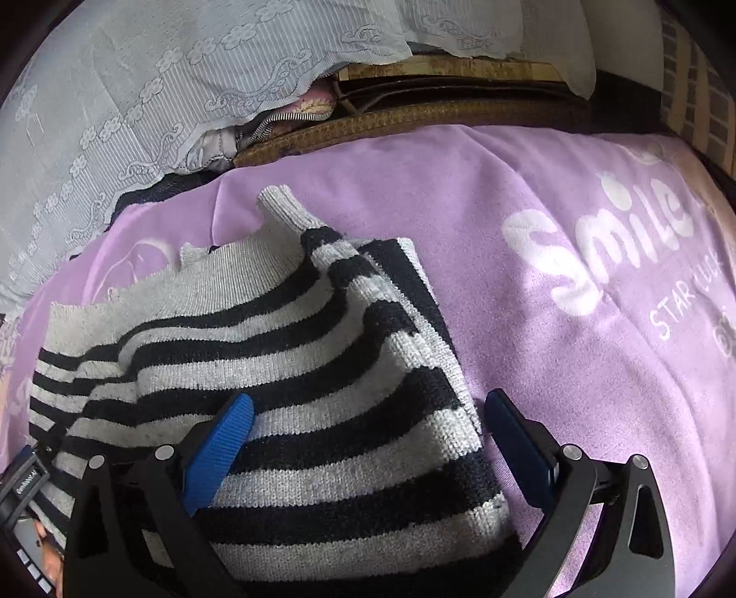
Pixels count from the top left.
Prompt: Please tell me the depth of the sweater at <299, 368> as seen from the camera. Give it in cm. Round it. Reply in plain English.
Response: That's 11 cm.

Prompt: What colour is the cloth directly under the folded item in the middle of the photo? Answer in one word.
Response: Purple

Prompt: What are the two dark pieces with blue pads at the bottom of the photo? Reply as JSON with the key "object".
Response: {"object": "gripper fingers"}

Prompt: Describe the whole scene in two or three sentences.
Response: A folded knit garment with black and light grey stripes lies on a purple cloth printed with white lettering. Behind it are a brown item that looks like a bag and a pale, lacy patterned fabric. Two dark gripper fingers with blue pads reach in from the bottom of the view.

